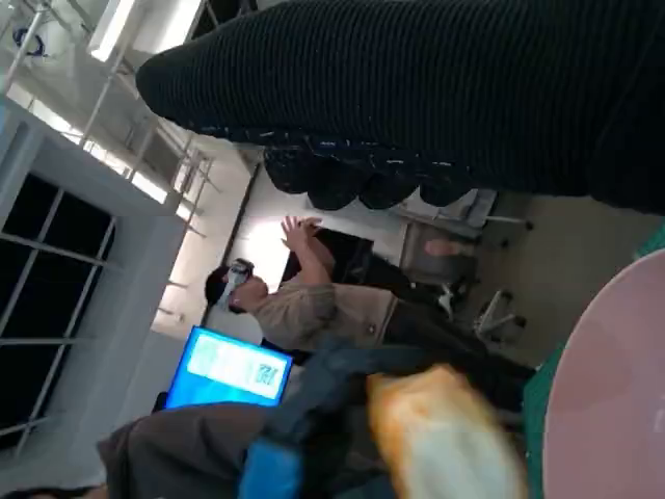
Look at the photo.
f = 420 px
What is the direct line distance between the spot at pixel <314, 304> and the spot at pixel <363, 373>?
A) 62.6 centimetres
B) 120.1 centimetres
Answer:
B
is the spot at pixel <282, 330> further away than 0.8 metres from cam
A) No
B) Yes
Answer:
B
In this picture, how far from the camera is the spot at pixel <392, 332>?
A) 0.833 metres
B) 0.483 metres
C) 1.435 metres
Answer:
C
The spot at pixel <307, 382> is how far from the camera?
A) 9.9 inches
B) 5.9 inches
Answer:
A
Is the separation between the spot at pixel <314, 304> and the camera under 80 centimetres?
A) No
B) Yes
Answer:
A
